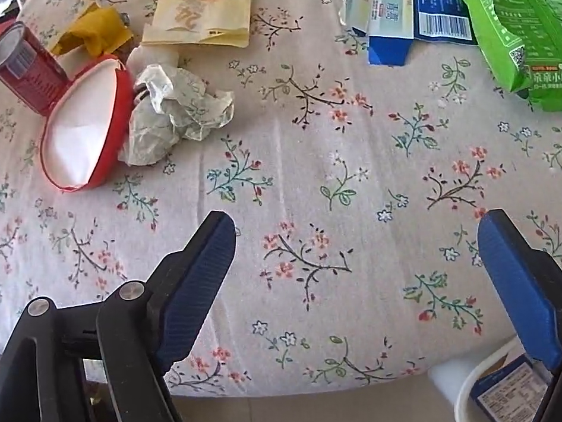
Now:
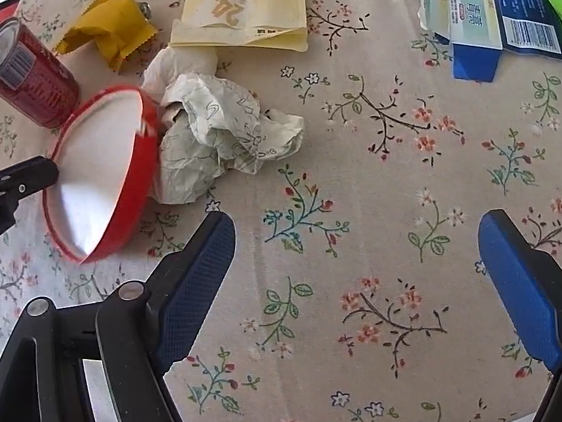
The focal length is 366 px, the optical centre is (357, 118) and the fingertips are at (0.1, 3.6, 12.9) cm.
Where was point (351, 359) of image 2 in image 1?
[270, 292]
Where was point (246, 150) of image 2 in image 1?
[192, 119]
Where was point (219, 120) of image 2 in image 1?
[169, 92]
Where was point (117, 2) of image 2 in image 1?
[103, 11]
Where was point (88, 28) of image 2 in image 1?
[78, 31]
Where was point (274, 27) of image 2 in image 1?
[223, 29]
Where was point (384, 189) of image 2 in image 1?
[302, 152]
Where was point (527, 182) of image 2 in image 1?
[429, 146]
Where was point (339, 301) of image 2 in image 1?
[261, 241]
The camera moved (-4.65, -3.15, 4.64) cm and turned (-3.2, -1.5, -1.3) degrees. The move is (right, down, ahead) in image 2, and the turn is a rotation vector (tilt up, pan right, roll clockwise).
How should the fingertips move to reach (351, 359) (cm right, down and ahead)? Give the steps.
Match in image 1: (270, 292)
Lens distortion: too large to triangulate
Depth ≈ 15.8 cm
Right of the camera ≈ -0.3 cm
Down from the camera ≈ 12.3 cm
From the fingertips = (right, down, depth) - fingertips = (-0.3, 12.3, 15.8) - (0.1, 3.6, 12.9) = (-0.4, 8.7, 2.9) cm
Between the fingers? no
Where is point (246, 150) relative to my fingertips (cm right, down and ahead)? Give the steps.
Match in image 1: (192, 119)
Lens distortion: large, but it has little effect on this depth
With the camera's turn undone = (192, 119) rotated by (3.2, 1.5, 1.3) degrees = (203, 95)
Disparity in y = 95 - 150 = -55 px
Pixels from centre = 95 - 118 = -23 px
Depth = (focal length * move down - pixels from centre * move ahead) / disparity = (366 * (-3.15) - (-23) * 4.64) / (-55) = (-1152.9 - (-106.72)) / (-55) = -1046.18 / (-55) = 19.0 cm
Right of the camera ≈ -6.0 cm
Down from the camera ≈ 1.7 cm
From the fingertips = (right, down, depth) - fingertips = (-6.0, 1.7, 19.0) - (0.1, 3.6, 12.9) = (-6.1, -1.9, 6.1) cm
Between the fingers? no
